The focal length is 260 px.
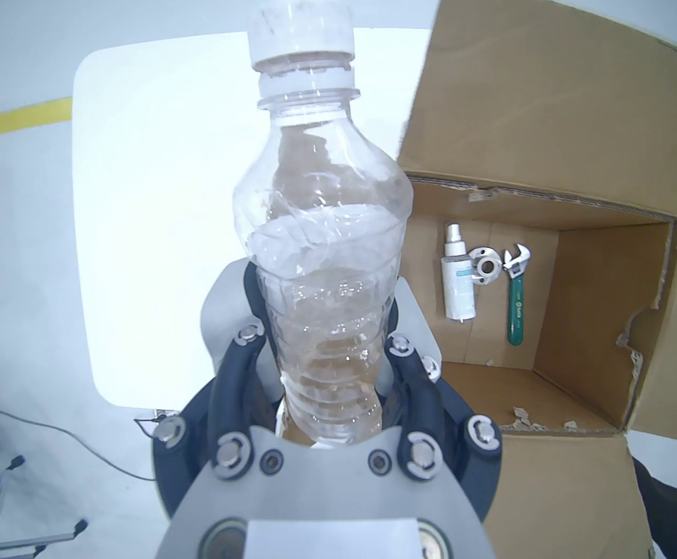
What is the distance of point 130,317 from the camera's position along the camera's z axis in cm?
39.6

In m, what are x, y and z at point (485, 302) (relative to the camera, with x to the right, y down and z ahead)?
(0.188, 0.030, 0.330)

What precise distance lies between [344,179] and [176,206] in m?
0.398

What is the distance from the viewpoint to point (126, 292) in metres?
0.390

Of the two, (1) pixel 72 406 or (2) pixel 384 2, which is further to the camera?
(1) pixel 72 406

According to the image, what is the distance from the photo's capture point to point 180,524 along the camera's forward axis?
0.051m

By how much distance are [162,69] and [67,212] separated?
1027mm

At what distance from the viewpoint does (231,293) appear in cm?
10.3

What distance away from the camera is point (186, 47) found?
34.6 cm

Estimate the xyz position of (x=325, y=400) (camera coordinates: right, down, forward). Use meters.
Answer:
(-0.006, 0.061, 0.127)

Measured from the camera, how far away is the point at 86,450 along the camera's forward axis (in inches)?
41.83

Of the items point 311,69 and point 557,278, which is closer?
point 311,69

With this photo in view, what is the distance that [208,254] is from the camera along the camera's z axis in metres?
0.386

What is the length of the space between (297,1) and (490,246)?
1.041ft

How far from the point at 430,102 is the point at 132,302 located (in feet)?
1.582

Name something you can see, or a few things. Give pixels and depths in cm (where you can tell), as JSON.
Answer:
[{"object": "white spray bottle", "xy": [459, 280]}, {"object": "clear bottle", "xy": [327, 254]}, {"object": "green-handled wrench", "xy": [516, 302], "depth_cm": 32.3}, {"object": "small metal flange", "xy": [487, 265], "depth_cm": 30.8}]

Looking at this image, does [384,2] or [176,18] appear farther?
[176,18]

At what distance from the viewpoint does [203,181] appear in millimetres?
373
